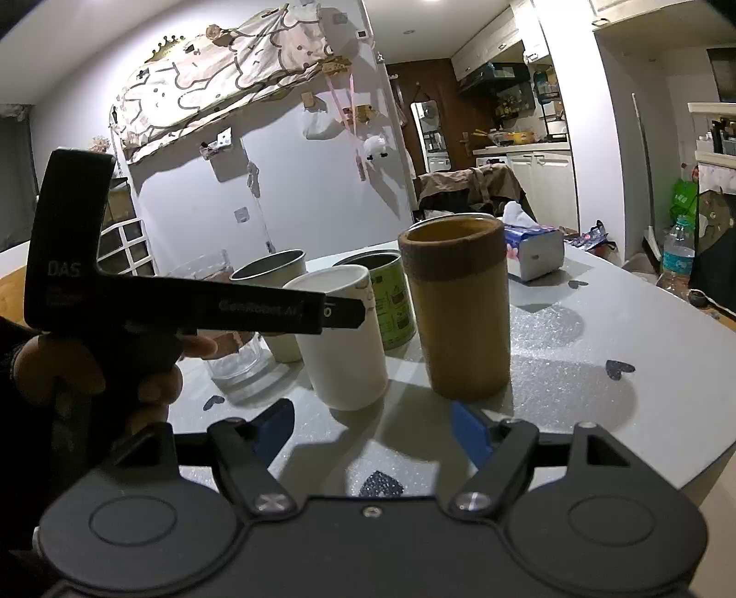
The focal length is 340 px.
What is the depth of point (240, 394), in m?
0.316
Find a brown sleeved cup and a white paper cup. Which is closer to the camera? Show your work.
Brown sleeved cup: at (453, 258), depth ≈ 19.3 cm
White paper cup: at (274, 271), depth ≈ 30.1 cm
Comparison: 19.3 < 30.1
Closer: brown sleeved cup
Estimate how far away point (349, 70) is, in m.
1.036
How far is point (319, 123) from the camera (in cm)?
113.0
